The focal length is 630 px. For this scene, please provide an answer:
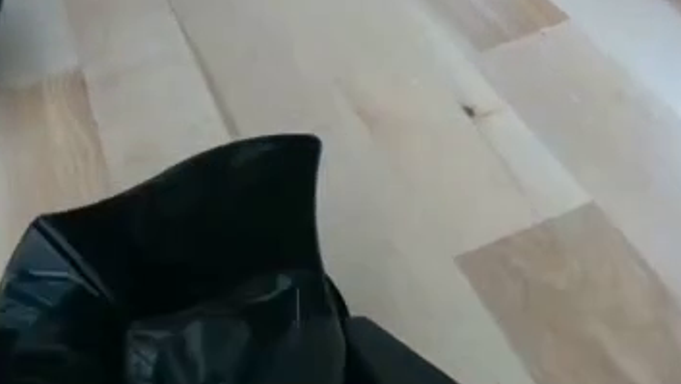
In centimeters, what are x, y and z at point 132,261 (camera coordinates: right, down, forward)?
(-5.1, 1.7, 14.7)

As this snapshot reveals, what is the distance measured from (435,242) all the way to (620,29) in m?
0.113

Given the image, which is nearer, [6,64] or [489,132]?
[489,132]

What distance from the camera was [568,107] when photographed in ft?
0.701

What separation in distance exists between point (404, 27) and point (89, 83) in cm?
12.3

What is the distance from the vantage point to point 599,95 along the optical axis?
8.50 inches

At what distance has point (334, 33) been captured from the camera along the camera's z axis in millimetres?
246

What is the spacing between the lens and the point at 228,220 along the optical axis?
0.150 meters

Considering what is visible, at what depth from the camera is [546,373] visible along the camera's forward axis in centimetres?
15.8

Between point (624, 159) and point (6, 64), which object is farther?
point (6, 64)

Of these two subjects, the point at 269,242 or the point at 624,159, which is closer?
the point at 269,242

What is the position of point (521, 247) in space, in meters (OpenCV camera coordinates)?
(0.051, 0.016, 0.181)

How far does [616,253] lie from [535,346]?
38mm

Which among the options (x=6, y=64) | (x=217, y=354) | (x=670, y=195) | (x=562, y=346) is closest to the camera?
(x=217, y=354)

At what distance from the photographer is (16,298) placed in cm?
13.9

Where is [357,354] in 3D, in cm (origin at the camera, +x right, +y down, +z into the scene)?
(0.2, 2.3, 8.9)

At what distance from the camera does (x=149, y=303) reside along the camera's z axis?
0.476ft

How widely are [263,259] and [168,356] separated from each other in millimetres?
31

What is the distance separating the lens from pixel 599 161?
0.653 ft

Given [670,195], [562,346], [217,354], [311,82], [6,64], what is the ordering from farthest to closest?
[6,64] > [311,82] > [670,195] > [562,346] > [217,354]

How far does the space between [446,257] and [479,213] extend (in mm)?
18

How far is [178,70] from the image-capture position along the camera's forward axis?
240mm
